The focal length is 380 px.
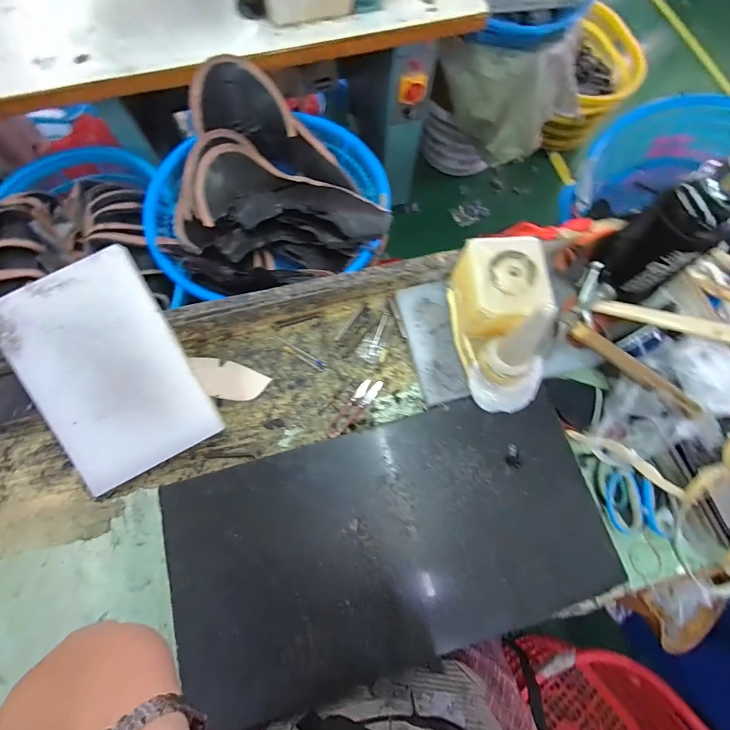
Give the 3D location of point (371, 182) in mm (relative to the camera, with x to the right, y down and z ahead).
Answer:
(14, -431, 889)

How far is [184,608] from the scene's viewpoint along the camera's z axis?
493 millimetres

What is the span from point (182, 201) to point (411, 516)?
84.5cm

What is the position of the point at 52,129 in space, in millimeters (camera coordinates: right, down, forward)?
(-1057, -794, 1268)

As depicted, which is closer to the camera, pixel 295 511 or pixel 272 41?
pixel 295 511

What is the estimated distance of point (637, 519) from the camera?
53.6 centimetres

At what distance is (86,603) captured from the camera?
0.513 meters

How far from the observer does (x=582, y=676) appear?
1.067m

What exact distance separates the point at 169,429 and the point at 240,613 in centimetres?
26.9

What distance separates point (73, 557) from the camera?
531mm

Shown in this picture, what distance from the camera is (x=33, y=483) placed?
0.561 metres

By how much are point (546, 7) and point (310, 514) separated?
5.025ft

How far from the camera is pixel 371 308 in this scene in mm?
650

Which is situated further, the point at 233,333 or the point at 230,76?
the point at 230,76

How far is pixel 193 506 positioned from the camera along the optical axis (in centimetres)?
53.1

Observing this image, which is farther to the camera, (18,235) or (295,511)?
(18,235)

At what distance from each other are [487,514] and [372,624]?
0.690 ft

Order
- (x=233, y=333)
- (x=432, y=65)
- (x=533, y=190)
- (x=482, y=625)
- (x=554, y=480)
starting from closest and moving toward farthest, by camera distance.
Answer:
(x=482, y=625) → (x=554, y=480) → (x=233, y=333) → (x=432, y=65) → (x=533, y=190)

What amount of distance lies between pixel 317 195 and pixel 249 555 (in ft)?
2.423

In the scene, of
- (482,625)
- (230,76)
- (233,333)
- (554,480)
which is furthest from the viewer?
(230,76)

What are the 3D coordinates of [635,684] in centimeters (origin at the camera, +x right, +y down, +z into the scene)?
(70.8, 83.6, 98.2)

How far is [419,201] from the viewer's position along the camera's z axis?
154.3cm

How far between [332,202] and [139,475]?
2.161 ft
